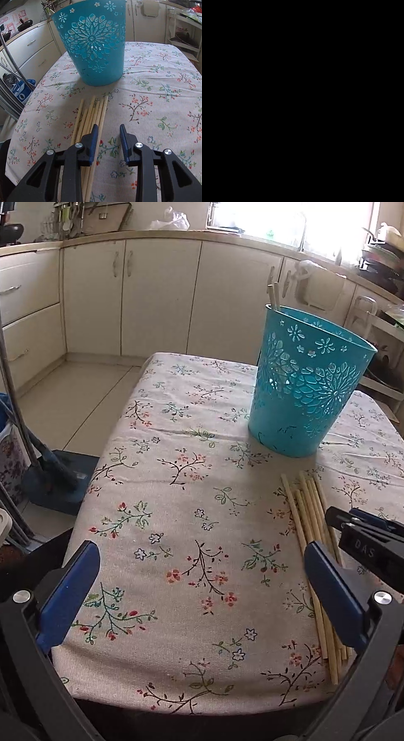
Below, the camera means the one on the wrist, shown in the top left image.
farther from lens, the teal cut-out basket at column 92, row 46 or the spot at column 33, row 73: spot at column 33, row 73
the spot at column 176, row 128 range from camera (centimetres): 10.4
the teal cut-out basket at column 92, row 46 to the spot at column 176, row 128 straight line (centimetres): 17.5
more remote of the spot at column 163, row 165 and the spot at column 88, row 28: spot at column 88, row 28
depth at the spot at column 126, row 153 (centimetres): 7.0
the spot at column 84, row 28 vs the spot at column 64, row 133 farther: spot at column 64, row 133
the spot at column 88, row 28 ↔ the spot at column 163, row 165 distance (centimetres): 17.0
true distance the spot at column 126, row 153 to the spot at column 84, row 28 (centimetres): 15.1
